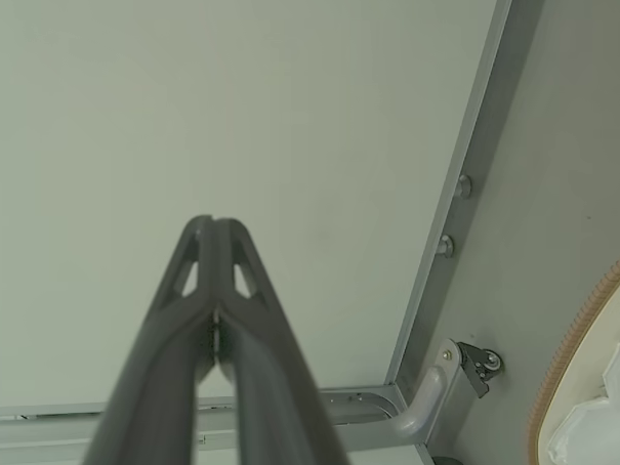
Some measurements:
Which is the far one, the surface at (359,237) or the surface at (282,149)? surface at (359,237)
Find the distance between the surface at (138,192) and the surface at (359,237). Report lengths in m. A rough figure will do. 0.34
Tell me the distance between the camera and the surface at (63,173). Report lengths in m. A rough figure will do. 0.61
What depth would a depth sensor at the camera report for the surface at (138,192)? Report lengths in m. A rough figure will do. 0.65
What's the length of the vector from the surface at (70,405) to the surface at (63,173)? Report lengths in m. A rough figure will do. 0.45
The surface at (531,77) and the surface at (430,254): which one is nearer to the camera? surface at (531,77)
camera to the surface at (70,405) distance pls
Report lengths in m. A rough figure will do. 0.83
